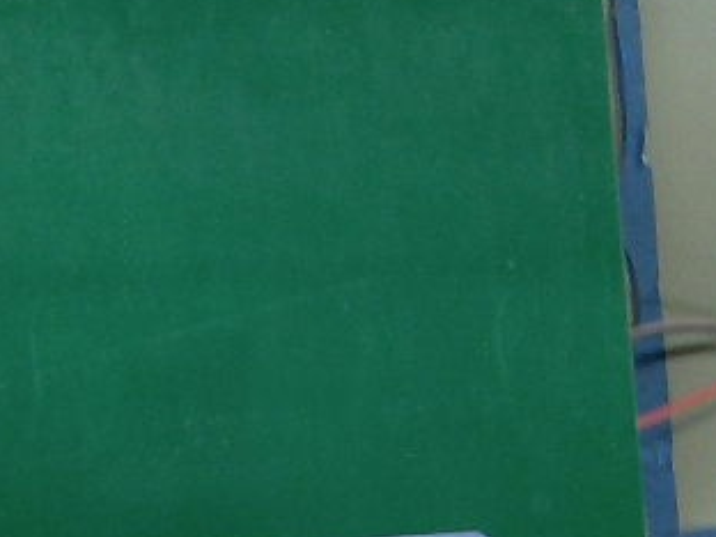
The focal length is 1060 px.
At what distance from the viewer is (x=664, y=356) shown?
0.320 metres

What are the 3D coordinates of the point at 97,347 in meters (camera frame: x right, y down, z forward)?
(-0.041, 0.012, 0.164)

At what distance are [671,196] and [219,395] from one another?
0.641 feet

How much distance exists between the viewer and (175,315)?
167mm

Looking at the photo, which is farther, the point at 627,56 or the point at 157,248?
the point at 627,56

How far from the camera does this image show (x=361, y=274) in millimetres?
175

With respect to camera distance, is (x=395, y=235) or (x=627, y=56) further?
(x=627, y=56)

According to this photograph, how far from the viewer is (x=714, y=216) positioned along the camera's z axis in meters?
0.324

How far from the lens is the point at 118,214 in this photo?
6.55 inches

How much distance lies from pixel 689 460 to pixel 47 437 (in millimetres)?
217

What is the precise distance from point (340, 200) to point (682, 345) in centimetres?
17.8

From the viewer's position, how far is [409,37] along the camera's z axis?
0.605ft

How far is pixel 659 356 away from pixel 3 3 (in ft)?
0.723

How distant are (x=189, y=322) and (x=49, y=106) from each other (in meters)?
0.041

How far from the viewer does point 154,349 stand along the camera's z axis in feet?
0.543

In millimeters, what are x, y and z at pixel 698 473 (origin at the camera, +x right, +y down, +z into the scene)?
(99, 60, 320)

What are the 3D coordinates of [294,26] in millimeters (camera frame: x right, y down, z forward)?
(-11, -40, 178)

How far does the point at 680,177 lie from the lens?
1.058 ft

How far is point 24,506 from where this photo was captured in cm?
15.9

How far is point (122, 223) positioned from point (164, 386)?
0.027 meters
